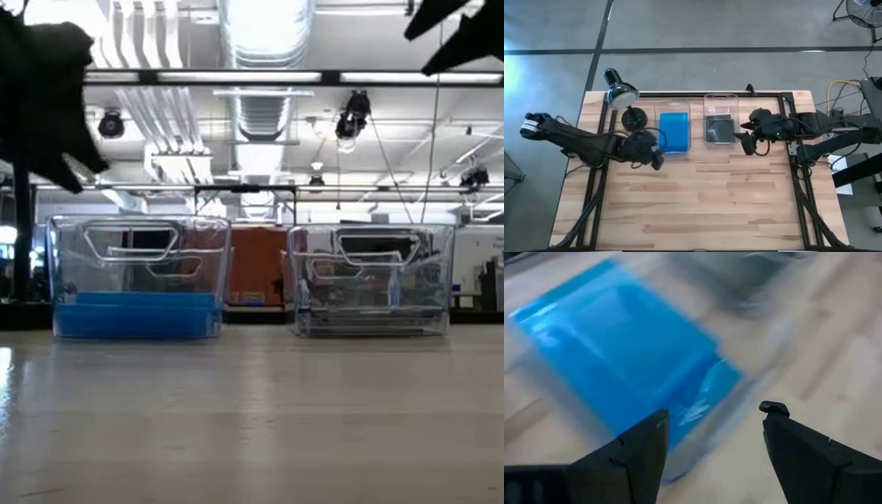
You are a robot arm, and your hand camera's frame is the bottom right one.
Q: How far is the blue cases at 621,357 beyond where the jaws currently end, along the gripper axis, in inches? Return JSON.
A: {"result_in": 5.1}
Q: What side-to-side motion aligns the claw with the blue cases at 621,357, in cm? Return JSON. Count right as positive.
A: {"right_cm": -8.7}
